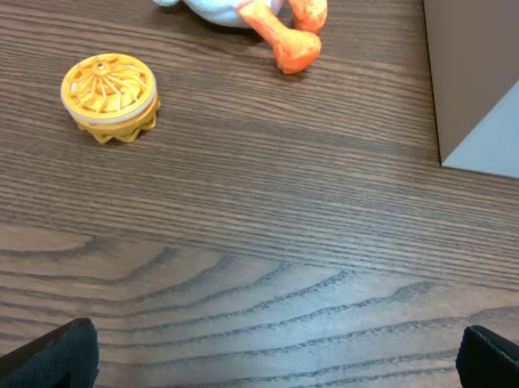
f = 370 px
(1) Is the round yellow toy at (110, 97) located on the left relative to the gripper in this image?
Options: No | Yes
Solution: Yes
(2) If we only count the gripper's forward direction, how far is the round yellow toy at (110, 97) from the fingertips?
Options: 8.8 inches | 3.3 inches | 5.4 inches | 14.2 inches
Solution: 5.4 inches
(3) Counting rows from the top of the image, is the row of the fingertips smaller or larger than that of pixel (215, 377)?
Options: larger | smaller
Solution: smaller
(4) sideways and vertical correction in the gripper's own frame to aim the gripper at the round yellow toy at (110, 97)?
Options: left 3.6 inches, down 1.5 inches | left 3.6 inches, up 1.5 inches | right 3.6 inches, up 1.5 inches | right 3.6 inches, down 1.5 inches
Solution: left 3.6 inches, up 1.5 inches
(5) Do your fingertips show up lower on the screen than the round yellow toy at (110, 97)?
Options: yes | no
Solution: yes
